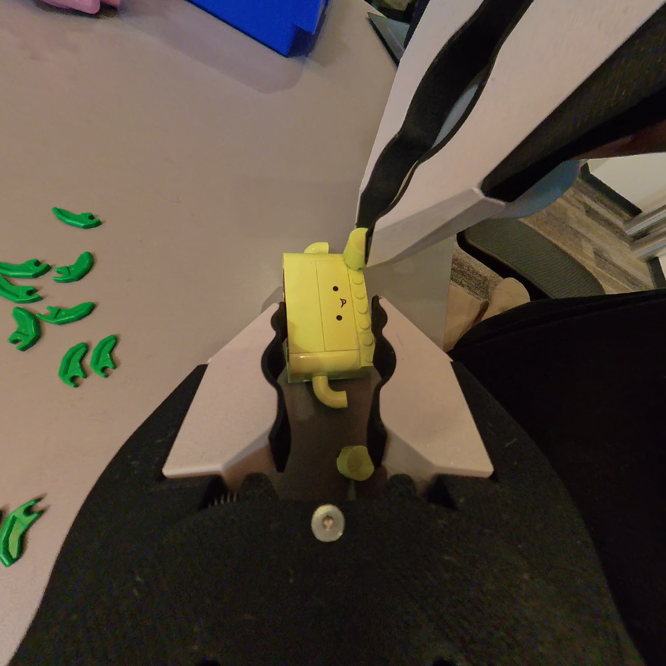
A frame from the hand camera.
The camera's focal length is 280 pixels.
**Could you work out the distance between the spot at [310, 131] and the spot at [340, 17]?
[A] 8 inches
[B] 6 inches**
A

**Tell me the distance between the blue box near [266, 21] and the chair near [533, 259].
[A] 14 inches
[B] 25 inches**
A

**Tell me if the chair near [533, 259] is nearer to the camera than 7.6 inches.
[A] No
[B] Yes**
A

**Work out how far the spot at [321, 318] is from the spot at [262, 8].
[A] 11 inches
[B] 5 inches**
A

